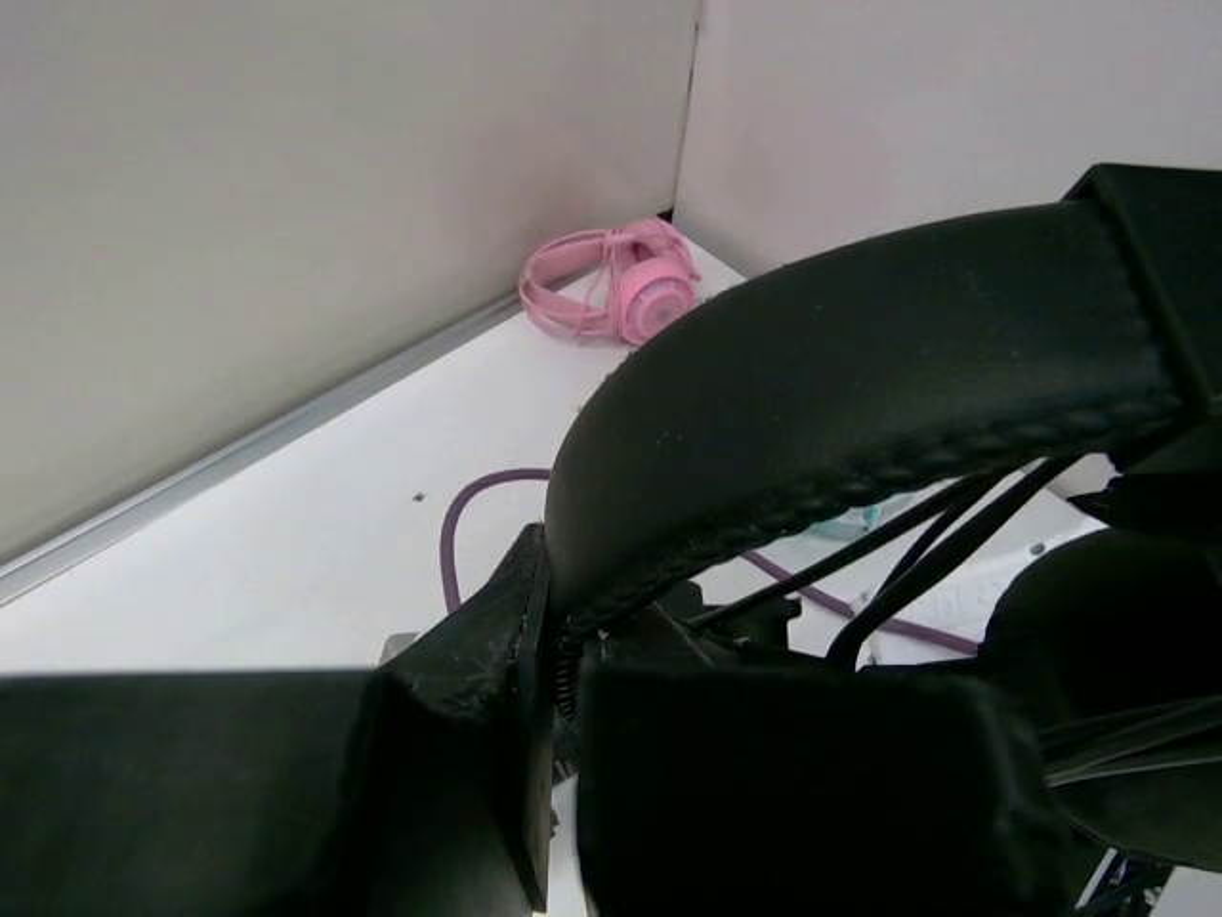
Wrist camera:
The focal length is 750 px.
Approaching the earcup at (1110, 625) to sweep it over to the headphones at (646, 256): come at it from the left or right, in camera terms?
Right.
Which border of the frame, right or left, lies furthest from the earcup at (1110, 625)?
Left.
